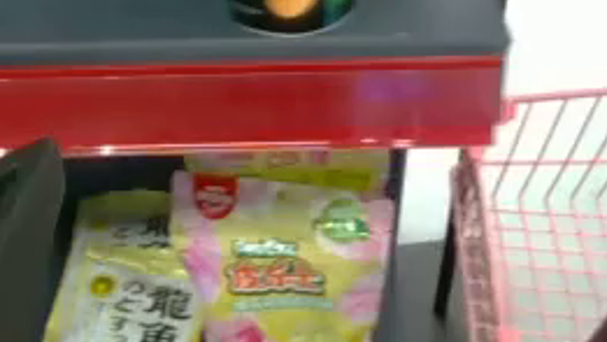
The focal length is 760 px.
[request] Please report the distance between the lens and the surface at (468, 57).
[reply] 329 mm
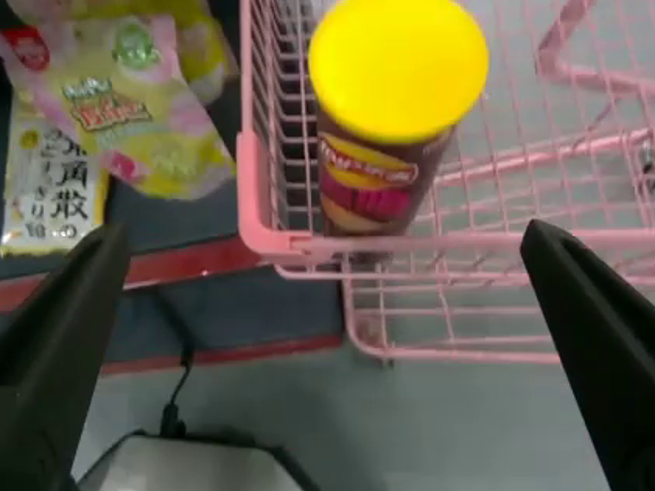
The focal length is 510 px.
[request] Please report the distance between the lens and the surface at (215, 11).
[reply] 558 mm
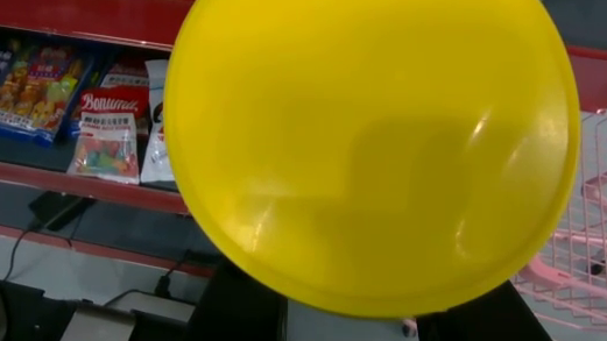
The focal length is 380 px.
[request] Please report the distance between the lens and the surface at (41, 220).
[reply] 1047 mm
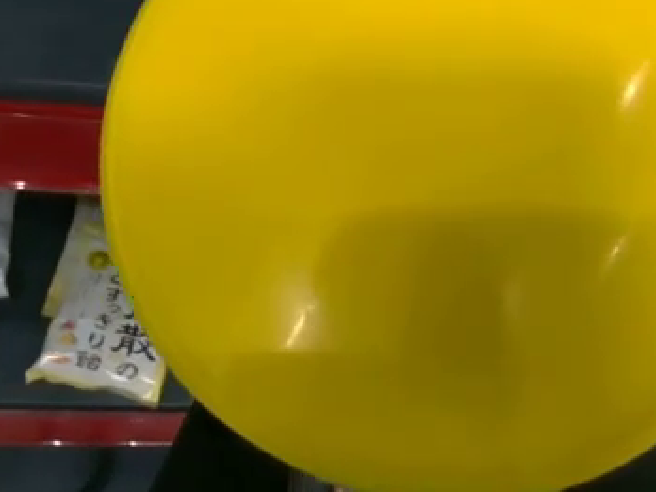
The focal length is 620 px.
[request] Please report the distance between the lens and the surface at (74, 49).
[reply] 273 mm
